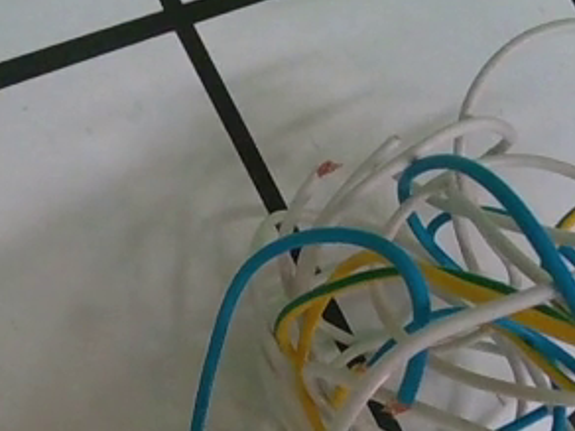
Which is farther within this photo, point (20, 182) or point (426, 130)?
point (426, 130)

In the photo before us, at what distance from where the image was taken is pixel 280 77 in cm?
14.1

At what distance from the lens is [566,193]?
0.171 meters

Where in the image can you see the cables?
(465, 398)

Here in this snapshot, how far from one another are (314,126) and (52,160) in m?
0.049

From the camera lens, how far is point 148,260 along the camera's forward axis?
12.0 centimetres

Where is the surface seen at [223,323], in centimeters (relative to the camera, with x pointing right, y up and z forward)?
(-1.0, -1.7, 11.8)

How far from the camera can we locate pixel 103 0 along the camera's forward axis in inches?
5.02

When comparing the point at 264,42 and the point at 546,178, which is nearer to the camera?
the point at 264,42

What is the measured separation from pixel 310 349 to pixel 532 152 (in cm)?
7.2

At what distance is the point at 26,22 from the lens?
0.120 metres

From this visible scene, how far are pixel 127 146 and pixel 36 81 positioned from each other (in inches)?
0.67

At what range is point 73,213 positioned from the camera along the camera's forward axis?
0.379 feet

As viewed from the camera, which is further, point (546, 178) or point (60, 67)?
point (546, 178)

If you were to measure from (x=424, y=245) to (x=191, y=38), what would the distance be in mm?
53

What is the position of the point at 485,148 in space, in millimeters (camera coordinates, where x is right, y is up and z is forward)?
(39, 13, 162)

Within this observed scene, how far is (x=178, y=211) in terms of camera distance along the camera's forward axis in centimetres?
12.4

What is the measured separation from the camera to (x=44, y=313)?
109mm
